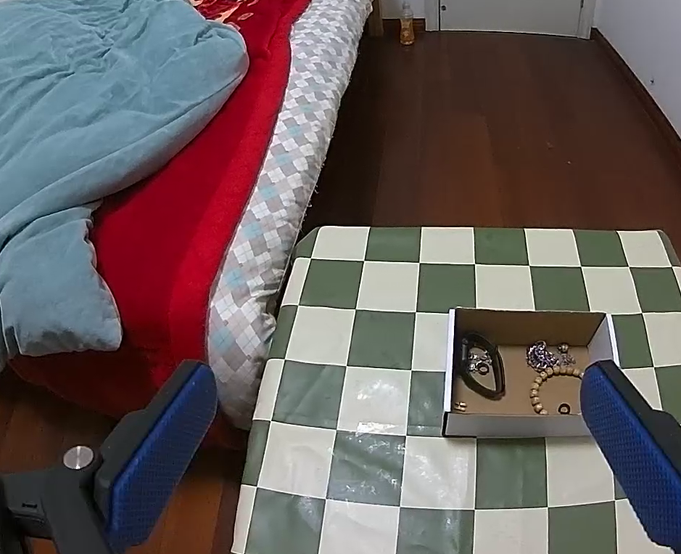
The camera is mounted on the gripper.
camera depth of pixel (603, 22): 172 cm.
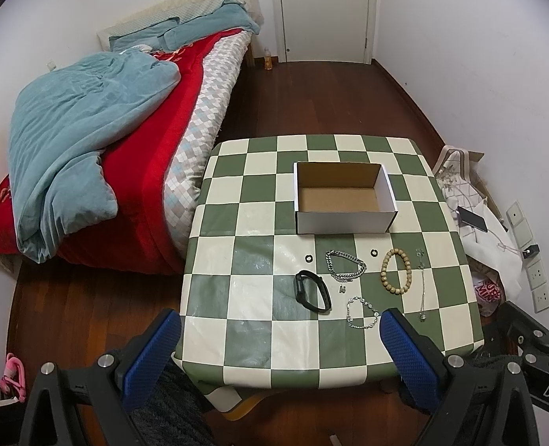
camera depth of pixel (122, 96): 64 cm.
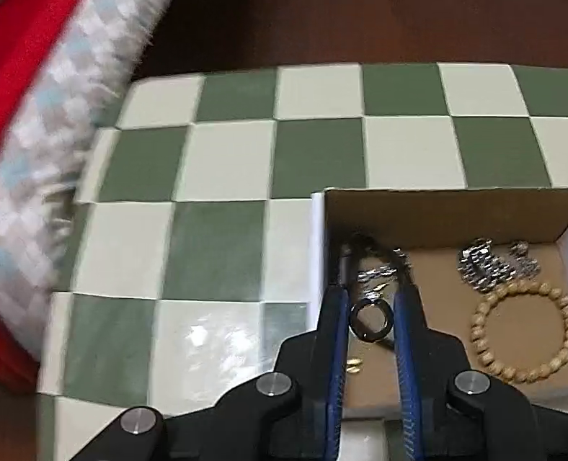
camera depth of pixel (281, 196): 33 cm.
